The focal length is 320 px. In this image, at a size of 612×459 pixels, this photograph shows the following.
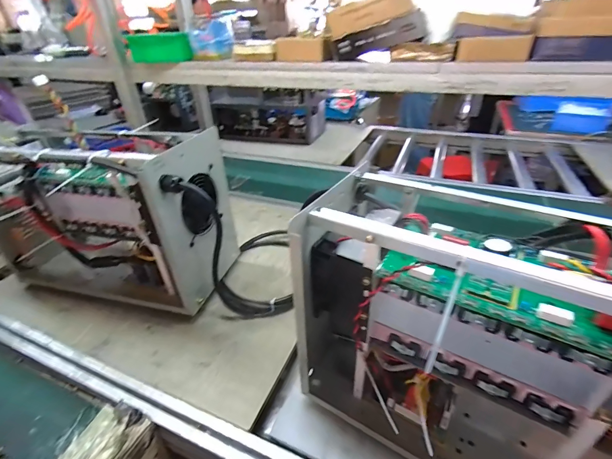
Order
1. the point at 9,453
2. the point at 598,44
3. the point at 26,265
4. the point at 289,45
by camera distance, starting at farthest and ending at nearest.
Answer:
the point at 289,45, the point at 26,265, the point at 598,44, the point at 9,453

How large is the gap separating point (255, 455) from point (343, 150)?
133.8cm

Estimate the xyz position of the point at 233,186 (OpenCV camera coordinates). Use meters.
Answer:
(-0.265, -0.156, 1.157)

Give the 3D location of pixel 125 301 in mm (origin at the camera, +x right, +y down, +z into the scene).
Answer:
(-368, 146, 649)

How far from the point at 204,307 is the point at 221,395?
19.8 cm

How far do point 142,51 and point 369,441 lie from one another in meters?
1.15

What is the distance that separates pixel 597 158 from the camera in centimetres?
131.2

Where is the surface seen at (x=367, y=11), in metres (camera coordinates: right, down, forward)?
(0.134, -0.473, 0.690)

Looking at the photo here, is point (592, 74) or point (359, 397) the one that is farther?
point (592, 74)

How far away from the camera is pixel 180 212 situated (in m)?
0.53

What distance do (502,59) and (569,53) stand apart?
0.371 feet

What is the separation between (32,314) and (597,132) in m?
2.16

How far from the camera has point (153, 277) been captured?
25.05 inches

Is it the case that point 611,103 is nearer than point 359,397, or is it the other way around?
point 359,397

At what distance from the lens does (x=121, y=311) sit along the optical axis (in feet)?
2.12

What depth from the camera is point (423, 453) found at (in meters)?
0.41

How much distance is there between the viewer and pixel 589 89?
62.3 cm

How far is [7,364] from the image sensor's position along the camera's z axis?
21.64 inches

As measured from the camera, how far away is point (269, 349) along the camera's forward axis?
54.7 centimetres

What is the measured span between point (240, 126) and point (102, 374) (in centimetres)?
139.1

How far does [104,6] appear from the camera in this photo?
3.292ft

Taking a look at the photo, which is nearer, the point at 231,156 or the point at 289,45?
the point at 289,45

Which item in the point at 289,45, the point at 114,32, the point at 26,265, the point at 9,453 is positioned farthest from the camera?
the point at 114,32
